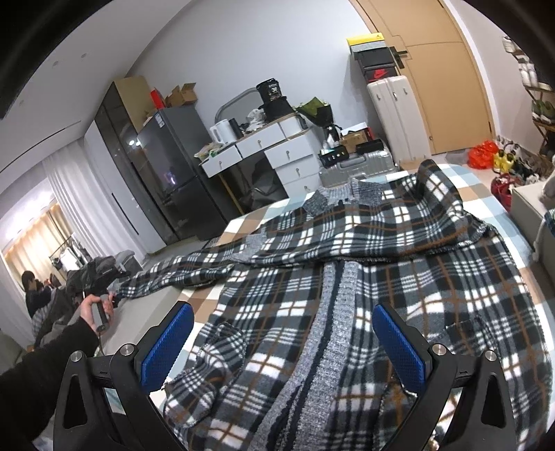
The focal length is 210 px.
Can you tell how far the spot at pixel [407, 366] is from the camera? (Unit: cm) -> Around 6.3 cm
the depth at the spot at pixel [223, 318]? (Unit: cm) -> Around 32.6 cm
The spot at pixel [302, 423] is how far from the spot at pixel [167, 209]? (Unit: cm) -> Around 260.4 cm
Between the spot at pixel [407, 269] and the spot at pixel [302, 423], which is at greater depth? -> The spot at pixel [407, 269]
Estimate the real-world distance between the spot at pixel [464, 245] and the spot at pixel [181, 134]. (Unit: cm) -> Around 211.3 cm
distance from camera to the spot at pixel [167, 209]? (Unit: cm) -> Around 226.0 cm
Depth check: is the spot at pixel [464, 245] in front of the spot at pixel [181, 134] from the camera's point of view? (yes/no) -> Yes
